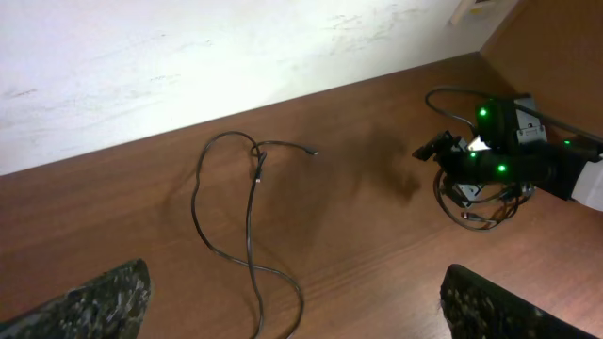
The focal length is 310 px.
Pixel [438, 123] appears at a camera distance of 30 in.
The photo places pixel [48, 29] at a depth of 15 in.
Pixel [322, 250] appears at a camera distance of 22 in.
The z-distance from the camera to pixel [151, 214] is 22 in.
